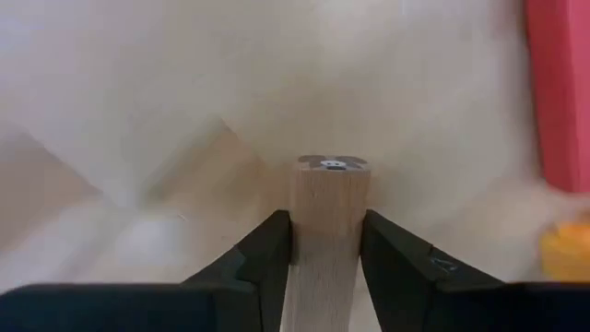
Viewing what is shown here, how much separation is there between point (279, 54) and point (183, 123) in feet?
0.128

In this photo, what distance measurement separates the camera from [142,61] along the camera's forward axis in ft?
0.304

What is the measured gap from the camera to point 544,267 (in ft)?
0.411

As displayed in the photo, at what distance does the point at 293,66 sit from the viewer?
9.8cm

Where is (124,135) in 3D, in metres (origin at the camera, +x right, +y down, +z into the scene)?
(-0.058, -0.011, 0.099)

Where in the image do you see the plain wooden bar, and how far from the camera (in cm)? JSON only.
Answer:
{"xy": [329, 214], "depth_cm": 9.3}

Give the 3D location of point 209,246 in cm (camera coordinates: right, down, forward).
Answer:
(-3.4, 3.0, 11.5)

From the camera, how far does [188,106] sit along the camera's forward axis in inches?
3.87

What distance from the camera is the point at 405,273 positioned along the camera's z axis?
68 mm

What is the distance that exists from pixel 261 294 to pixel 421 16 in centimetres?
9.7

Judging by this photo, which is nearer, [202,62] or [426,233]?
[202,62]

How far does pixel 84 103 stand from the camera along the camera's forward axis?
0.311 ft

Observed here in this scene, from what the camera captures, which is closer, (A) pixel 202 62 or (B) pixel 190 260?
(A) pixel 202 62

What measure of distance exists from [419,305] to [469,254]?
8.3 centimetres

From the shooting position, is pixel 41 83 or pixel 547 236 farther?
pixel 547 236

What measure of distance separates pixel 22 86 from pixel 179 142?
0.049 m

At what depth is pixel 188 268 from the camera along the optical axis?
11.7cm

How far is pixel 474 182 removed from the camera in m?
0.118
